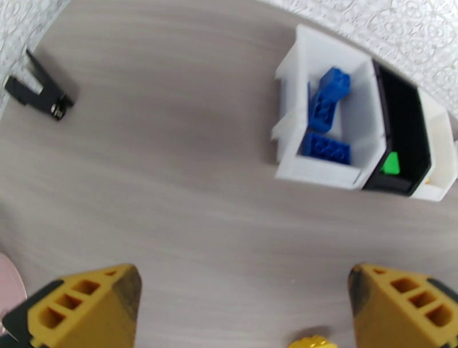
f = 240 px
Query: If a hook dragged the black container at (399,98) horizontally until it lined up with the picture's centre, would it move left or right?
Result: left
Query: Which direction, right or left, do you sweep the black clip to get it closer to the gripper, as the camera sees it?
Result: right
